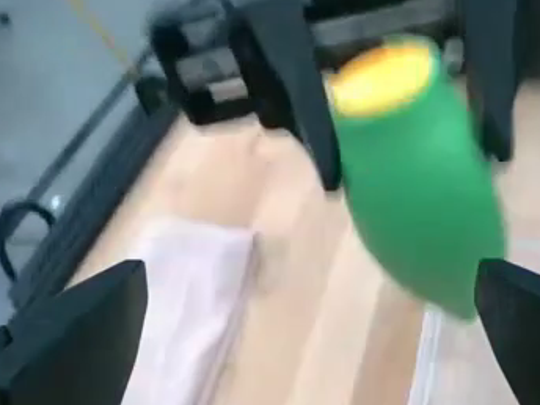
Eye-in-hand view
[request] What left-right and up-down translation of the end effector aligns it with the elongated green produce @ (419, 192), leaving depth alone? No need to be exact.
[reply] 29 millimetres to the right and 12 millimetres up
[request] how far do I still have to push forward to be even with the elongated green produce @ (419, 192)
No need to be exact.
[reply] 28 millimetres
